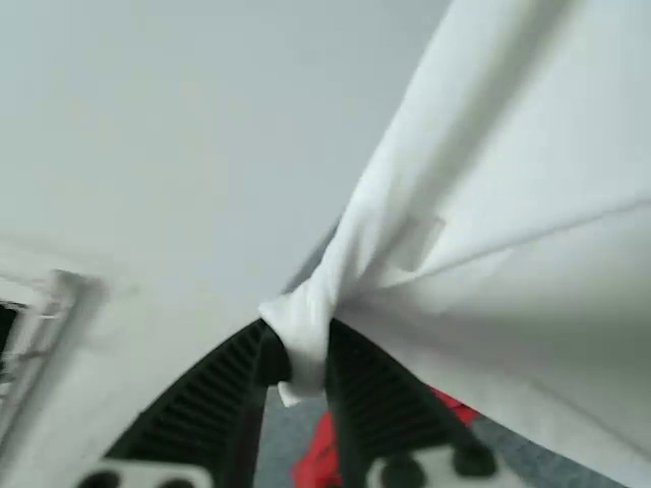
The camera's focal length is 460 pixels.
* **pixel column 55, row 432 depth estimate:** 68cm.
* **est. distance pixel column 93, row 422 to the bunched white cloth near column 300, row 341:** 70cm.
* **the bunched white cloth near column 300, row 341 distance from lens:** 12cm.
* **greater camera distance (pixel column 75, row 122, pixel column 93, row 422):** Pixel column 93, row 422.
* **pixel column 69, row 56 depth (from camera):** 42cm.
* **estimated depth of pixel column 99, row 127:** 47cm.
